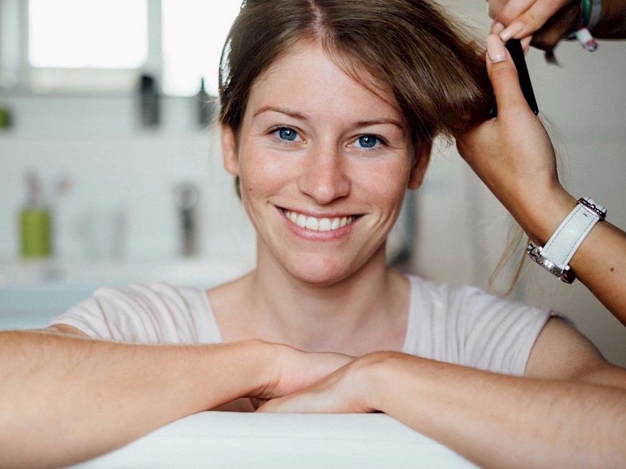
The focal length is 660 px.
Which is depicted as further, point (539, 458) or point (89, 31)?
point (89, 31)

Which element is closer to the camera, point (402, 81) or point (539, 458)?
point (539, 458)

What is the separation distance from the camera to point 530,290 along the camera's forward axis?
2290 mm

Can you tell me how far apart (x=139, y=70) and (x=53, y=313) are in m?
1.01

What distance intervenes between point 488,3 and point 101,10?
1809 millimetres

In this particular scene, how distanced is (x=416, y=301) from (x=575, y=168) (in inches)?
53.5

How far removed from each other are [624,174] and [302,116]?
1757 millimetres

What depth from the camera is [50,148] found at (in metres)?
2.50

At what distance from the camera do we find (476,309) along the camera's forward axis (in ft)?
4.32

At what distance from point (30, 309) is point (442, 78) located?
165cm

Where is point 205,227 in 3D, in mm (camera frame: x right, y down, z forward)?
(-415, -26, 2545)

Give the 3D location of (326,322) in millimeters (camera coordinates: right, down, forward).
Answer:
(28, 177, 1332)

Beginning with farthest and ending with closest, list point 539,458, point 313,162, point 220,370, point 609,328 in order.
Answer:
point 609,328
point 313,162
point 220,370
point 539,458

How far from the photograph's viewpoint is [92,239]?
8.31 feet

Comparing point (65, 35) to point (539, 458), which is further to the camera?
point (65, 35)

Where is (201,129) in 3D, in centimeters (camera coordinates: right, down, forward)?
(-43, -40, 253)

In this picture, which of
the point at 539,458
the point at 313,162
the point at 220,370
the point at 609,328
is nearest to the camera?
the point at 539,458

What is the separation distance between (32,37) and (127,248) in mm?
885

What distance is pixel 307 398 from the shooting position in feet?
2.90

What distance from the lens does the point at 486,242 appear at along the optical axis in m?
2.35

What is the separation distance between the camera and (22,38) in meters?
2.52

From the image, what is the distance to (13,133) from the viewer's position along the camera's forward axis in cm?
250

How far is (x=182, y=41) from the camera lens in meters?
2.59
